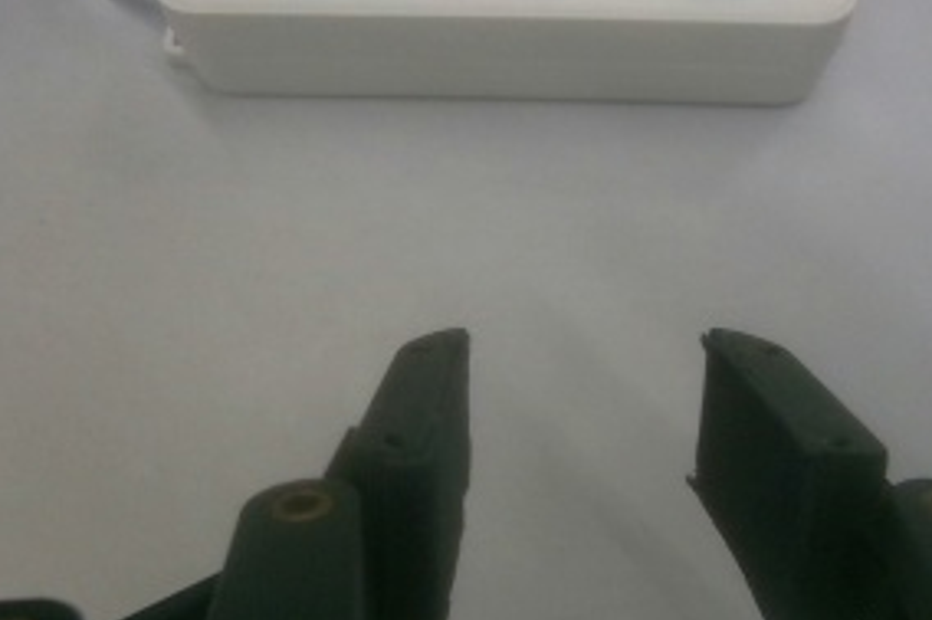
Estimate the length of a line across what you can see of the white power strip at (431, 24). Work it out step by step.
Real span: about 15.9 cm
Endpoints: (172, 24), (845, 24)
Apparent span = 845 - 172 = 673 px
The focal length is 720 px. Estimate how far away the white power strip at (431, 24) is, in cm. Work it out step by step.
Depth = focal length * real span / apparent span = 720 * 15.9 / 673 = 17.0 cm
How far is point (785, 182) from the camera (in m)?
0.18
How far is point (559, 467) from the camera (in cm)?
15.1
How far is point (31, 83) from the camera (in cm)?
19.3
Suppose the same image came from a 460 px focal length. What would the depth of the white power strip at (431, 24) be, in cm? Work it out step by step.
Depth = focal length * real span / apparent span = 460 * 15.9 / 673 = 10.9 cm
